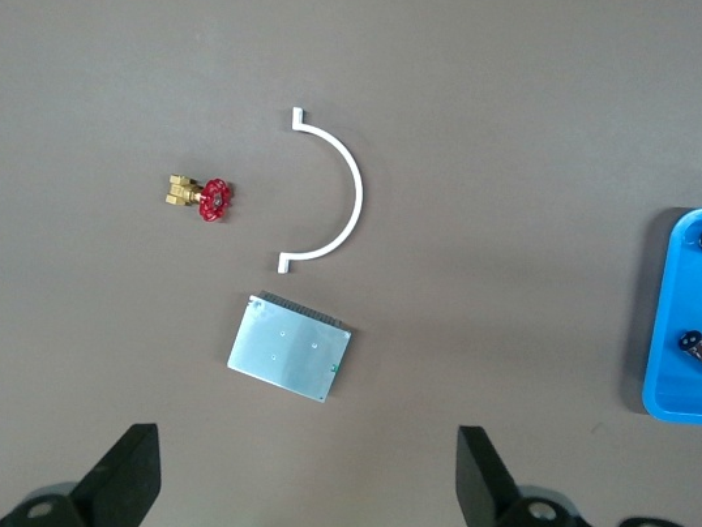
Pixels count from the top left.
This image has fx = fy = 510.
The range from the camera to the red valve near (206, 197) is 585 millimetres.
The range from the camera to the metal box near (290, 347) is 620 millimetres.
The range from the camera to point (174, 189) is 604 millimetres.
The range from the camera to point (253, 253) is 637 millimetres.
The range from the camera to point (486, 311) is 640 millimetres.
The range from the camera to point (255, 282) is 643 millimetres.
